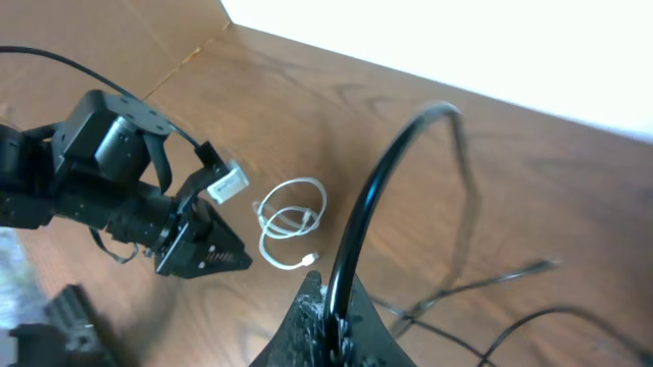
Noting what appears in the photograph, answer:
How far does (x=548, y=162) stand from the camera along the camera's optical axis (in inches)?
19.58

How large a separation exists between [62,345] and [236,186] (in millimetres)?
358

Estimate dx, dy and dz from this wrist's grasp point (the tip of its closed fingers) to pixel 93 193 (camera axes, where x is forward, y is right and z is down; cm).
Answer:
(19.7, -20.4, -2.5)

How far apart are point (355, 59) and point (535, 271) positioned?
548mm

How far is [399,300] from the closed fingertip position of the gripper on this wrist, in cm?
40.2

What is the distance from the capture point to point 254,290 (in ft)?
1.747

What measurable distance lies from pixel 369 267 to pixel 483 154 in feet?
0.854

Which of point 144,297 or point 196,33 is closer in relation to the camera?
point 144,297

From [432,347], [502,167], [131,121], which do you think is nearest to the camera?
[131,121]

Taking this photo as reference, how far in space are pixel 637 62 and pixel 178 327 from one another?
0.743 meters

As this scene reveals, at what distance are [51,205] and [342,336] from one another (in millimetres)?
302

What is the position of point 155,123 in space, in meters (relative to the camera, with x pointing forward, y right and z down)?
(0.308, -0.157, -0.054)

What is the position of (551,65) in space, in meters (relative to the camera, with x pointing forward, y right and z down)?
(0.471, 0.328, -0.167)

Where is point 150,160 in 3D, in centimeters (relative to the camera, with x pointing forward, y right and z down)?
(30.5, -16.0, -2.0)

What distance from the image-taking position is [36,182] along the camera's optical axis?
26.6cm

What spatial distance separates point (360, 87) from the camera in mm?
700

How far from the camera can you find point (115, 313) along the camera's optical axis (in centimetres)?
58.8

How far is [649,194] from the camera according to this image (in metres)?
0.436

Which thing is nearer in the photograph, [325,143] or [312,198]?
[312,198]

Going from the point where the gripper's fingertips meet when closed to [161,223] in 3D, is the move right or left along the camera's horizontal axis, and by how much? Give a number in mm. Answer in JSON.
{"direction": "left", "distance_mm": 161}

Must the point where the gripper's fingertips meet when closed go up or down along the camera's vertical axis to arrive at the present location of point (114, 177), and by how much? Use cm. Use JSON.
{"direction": "up", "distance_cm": 3.8}

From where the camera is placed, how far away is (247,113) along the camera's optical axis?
76.4cm

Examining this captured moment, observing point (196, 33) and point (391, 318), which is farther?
point (196, 33)

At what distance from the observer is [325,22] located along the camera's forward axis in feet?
2.403

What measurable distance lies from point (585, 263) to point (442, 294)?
0.594 feet

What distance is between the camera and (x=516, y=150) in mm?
522

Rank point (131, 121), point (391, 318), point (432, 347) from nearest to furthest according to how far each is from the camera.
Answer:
1. point (131, 121)
2. point (432, 347)
3. point (391, 318)
